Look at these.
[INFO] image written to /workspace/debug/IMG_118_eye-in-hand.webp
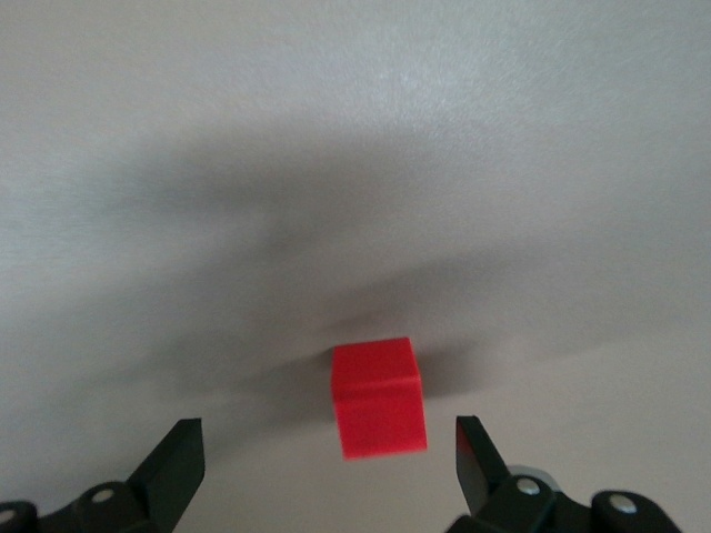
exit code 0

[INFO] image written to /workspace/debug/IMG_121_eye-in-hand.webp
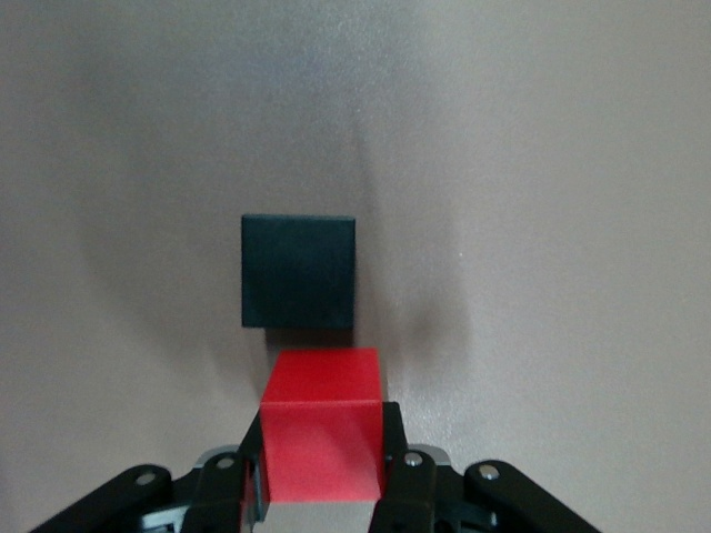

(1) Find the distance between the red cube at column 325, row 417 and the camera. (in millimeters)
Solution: 120
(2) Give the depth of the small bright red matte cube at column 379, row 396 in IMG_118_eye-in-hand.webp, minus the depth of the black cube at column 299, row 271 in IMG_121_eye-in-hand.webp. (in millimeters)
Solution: 29
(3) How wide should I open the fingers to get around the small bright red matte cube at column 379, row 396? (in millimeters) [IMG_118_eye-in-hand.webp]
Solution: 35
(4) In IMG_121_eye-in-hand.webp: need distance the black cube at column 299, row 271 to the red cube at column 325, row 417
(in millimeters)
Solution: 45
